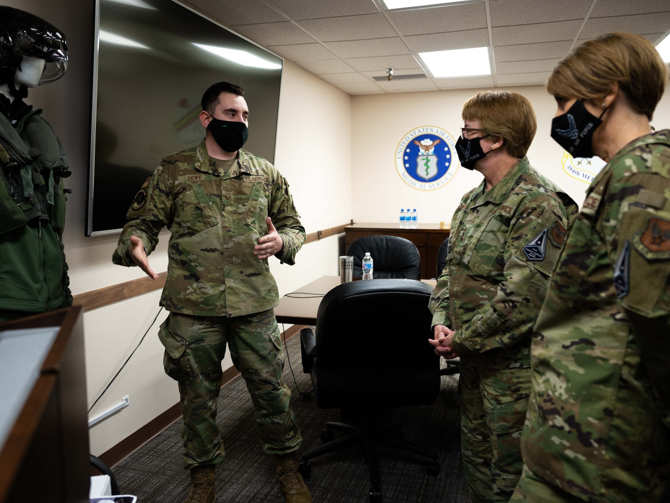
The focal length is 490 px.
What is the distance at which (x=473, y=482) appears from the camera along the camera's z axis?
1.55 metres

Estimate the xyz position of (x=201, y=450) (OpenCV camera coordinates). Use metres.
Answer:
(-0.52, 0.77, 1.92)

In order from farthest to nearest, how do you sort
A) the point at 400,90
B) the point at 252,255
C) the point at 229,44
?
the point at 400,90 → the point at 229,44 → the point at 252,255

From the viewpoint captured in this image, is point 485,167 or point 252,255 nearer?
point 485,167

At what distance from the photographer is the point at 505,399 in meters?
1.38

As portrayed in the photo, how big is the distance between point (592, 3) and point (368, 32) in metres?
1.42

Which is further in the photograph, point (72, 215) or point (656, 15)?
point (656, 15)

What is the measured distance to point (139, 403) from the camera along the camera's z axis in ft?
8.48

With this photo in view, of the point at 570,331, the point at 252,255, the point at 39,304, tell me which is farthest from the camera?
the point at 252,255

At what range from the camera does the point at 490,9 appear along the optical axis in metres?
3.00

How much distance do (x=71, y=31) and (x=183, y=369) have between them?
1.50m

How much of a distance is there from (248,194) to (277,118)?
1929mm

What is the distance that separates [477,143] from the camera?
5.15 ft

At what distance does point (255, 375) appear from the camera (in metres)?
1.97

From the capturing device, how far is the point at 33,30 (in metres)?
1.45

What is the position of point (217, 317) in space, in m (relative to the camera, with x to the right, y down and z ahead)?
(-0.45, 0.26, 1.92)

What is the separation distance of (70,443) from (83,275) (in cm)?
183

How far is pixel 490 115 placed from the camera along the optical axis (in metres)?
1.54

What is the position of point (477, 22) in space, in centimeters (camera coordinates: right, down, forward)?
(94, -151, 323)

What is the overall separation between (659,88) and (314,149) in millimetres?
4161

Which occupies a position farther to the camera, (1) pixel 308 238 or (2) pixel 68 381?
(1) pixel 308 238

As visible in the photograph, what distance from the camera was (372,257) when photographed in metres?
3.57

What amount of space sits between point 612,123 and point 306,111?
3.97m
